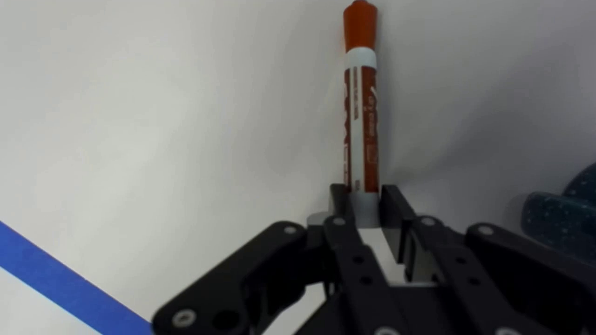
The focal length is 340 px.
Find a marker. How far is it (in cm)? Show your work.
Location: (361, 147)
Endpoints: (345, 113), (376, 113)
Span in pixels = 376 − 345 = 31 px
Physical span ≈ 1.6 cm
Distance from the camera = focal length × physical span / span in pixels = 340 × 1.6 / 31 = 17.5 cm
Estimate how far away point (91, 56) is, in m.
0.19
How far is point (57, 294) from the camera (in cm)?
20.9
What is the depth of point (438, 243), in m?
0.11
